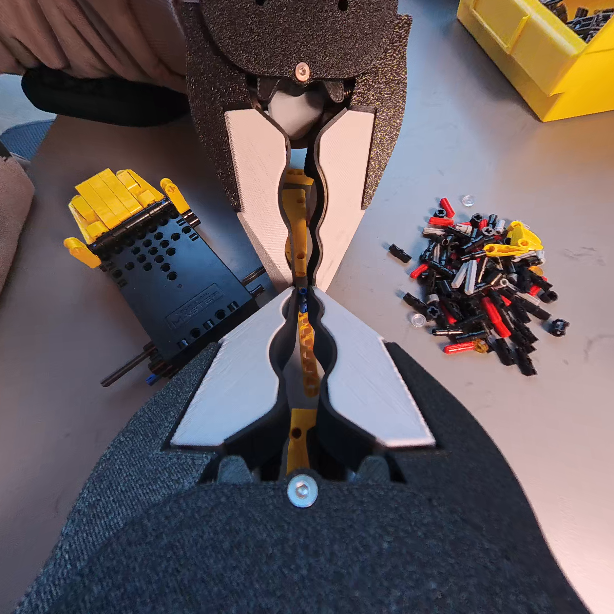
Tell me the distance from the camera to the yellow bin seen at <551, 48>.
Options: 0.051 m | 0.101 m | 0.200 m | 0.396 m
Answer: 0.200 m
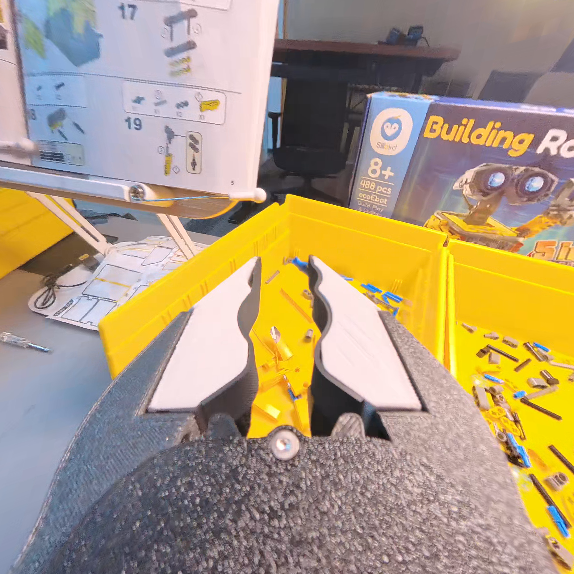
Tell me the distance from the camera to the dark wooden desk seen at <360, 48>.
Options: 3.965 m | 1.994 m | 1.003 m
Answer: 1.003 m
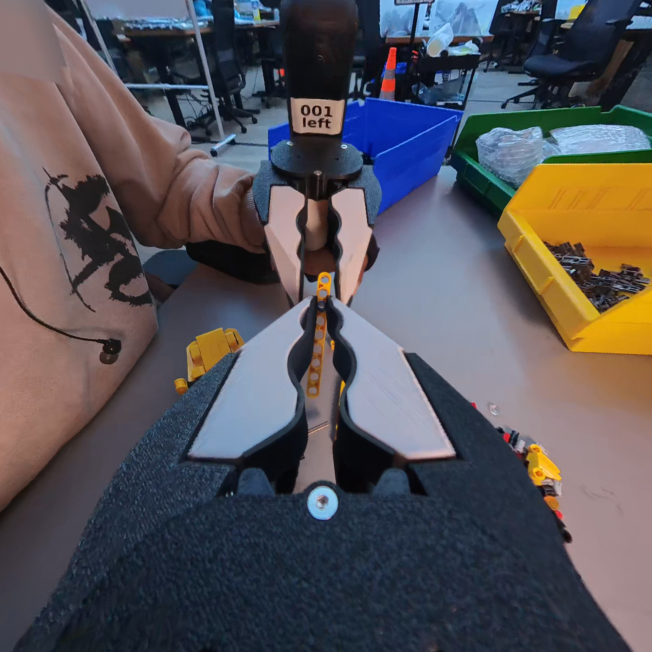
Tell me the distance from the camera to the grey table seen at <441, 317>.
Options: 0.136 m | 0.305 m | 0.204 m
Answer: 0.305 m
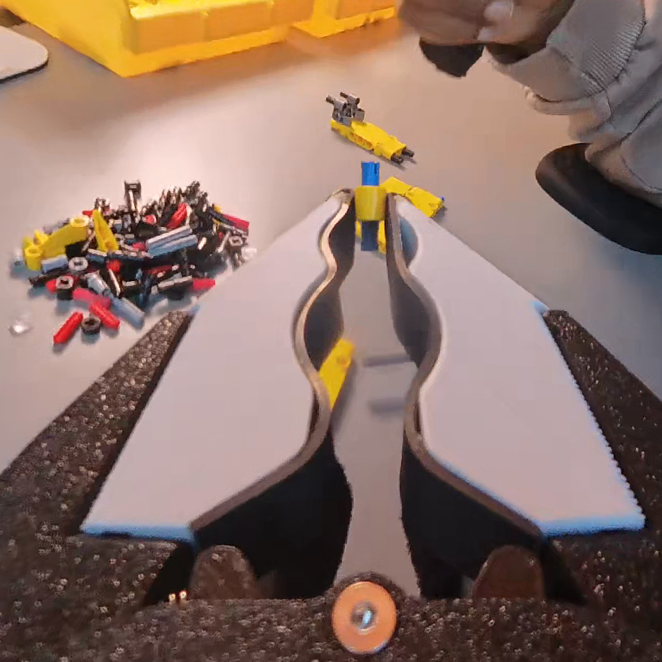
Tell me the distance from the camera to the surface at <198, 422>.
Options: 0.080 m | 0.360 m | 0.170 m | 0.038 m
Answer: 0.080 m
